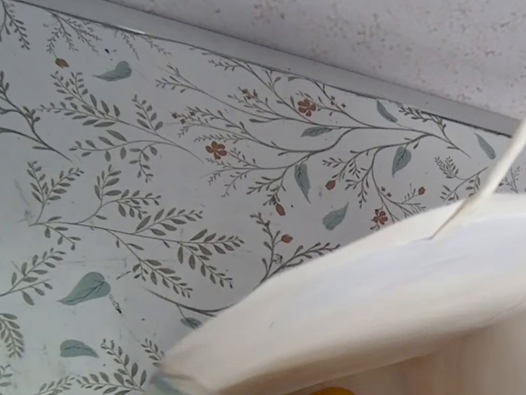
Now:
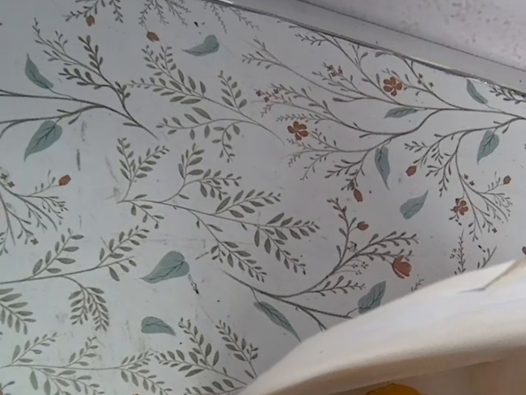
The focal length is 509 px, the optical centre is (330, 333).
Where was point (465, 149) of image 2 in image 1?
[380, 163]
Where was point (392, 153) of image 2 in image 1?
[311, 169]
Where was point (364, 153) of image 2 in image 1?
[284, 169]
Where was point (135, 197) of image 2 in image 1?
[49, 219]
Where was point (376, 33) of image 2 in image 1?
[288, 60]
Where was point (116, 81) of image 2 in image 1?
[24, 106]
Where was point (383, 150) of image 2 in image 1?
[302, 167]
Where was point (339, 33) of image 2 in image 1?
[252, 59]
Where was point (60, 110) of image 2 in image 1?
out of view
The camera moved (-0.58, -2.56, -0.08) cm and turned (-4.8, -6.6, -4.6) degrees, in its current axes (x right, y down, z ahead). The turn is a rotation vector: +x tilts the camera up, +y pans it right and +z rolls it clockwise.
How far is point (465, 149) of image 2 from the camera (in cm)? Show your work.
Same point in image 1: (380, 163)
Lens distortion: small, but non-square pixels can throw off triangulation
Depth by eye ≈ 42.9 cm
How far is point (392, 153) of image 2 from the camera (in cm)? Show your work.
Same point in image 1: (311, 169)
Lens distortion: small, but non-square pixels can throw off triangulation
Depth by eye ≈ 41.1 cm
